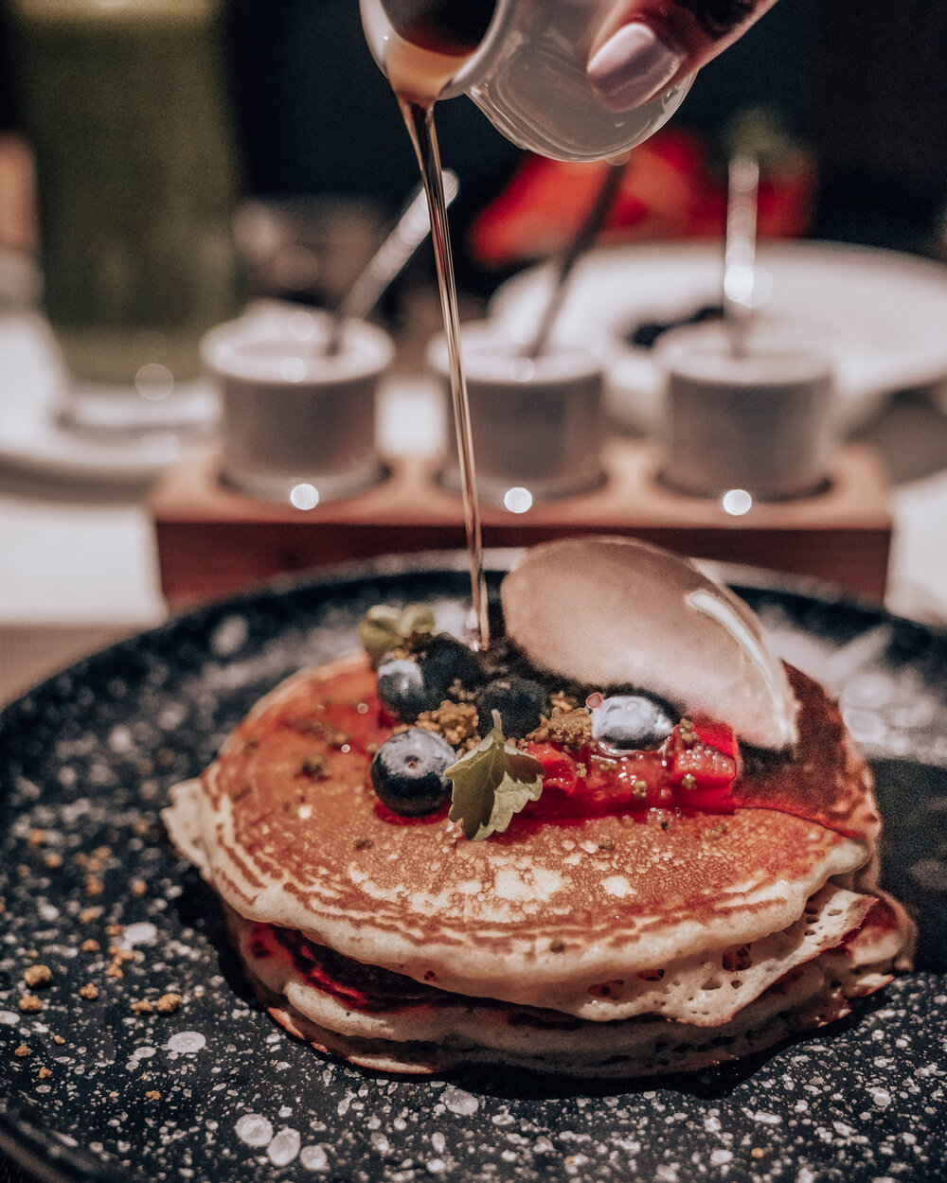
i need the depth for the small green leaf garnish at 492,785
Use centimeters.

35.8 cm

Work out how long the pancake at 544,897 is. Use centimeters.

14.6 cm

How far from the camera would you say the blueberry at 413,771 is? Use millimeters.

365 mm

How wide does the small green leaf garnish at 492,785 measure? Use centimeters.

2.0 cm

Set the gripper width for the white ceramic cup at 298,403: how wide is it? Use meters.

0.056 m

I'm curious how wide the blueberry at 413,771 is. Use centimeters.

1.6 cm

